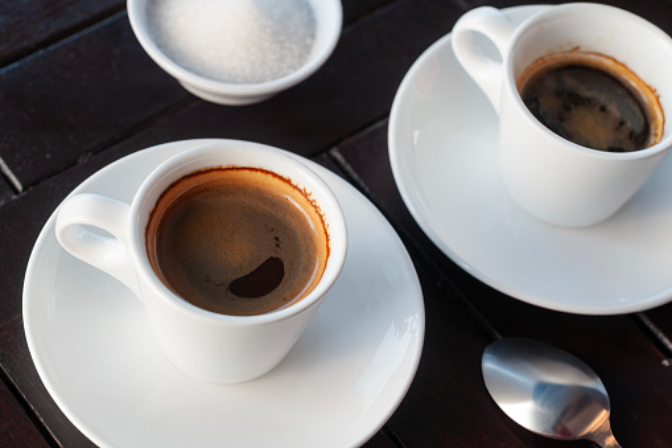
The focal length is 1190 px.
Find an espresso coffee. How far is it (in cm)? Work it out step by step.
Location: (236, 241)
Edges: (147, 229), (328, 253)
Size in pixels = sqrt((328 - 147)^2 + (253 - 229)^2) = 183 px
Real size ≈ 5.6 cm
Distance from the camera = focal length * real size / size in pixels = 1190 * 5.6 / 183 = 36.4 cm
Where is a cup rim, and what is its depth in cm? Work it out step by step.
Location: (218, 317)
Edges: (128, 233), (345, 238)
Size in pixels = sqrt((345 - 128)^2 + (238 - 233)^2) = 217 px
Real size ≈ 6.1 cm
Distance from the camera = focal length * real size / size in pixels = 1190 * 6.1 / 217 = 33.5 cm
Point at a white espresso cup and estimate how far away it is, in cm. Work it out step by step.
Location: (169, 309)
Edges: (66, 201), (309, 317)
Size in pixels = sqrt((309 - 66)^2 + (317 - 201)^2) = 269 px
Real size ≈ 7.7 cm
Distance from the camera = focal length * real size / size in pixels = 1190 * 7.7 / 269 = 34.1 cm
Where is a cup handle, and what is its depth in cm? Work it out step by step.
Location: (477, 56)
Edges: (479, 8), (498, 114)
Size in pixels = sqrt((498 - 479)^2 + (114 - 8)^2) = 108 px
Real size ≈ 3.8 cm
Distance from the camera = focal length * real size / size in pixels = 1190 * 3.8 / 108 = 41.9 cm
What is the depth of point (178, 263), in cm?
36.0
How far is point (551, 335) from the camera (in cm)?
41.3
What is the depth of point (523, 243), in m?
0.42
